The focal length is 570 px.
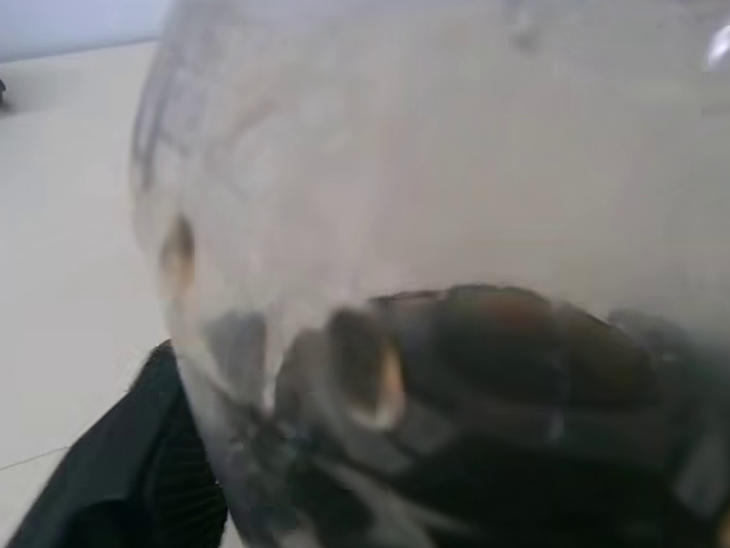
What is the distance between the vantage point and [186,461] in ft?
0.22

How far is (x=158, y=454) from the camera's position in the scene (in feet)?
0.21

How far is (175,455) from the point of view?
6.6 centimetres

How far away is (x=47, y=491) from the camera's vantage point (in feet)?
0.20
